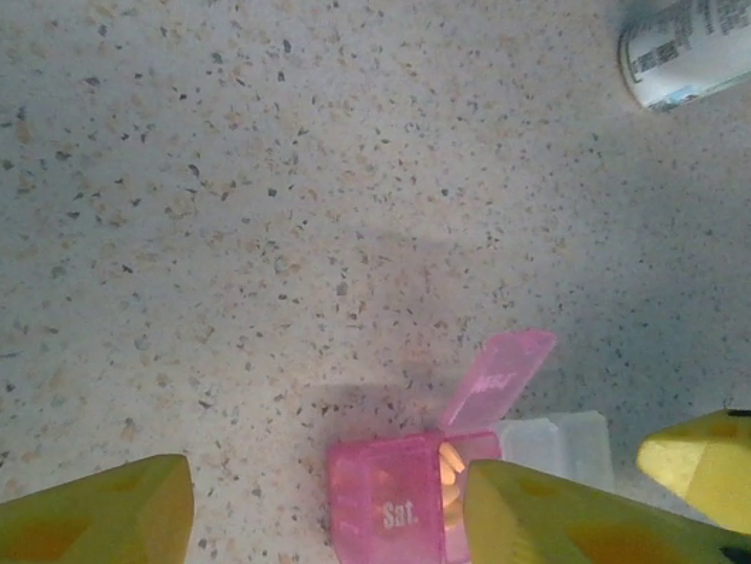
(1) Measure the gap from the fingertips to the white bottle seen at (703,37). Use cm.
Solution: 28.5 centimetres
